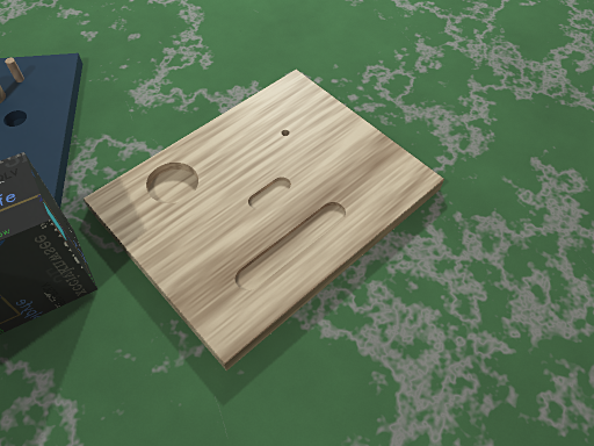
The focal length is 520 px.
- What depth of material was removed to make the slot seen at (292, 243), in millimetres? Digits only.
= 4
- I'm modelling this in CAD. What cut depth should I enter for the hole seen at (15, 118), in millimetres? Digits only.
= 9
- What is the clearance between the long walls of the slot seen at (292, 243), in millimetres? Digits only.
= 17
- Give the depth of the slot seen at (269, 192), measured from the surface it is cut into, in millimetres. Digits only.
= 4
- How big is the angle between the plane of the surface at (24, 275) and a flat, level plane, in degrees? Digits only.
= 90
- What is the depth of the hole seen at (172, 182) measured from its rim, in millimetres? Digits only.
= 8
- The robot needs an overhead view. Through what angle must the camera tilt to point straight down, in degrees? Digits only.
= 34
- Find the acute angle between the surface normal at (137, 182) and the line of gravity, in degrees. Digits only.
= 0
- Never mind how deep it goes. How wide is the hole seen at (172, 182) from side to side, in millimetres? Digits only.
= 37
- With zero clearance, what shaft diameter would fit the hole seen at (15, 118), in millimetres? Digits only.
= 17
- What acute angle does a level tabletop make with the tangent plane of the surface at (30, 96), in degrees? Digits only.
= 0
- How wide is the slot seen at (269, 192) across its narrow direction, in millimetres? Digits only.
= 13
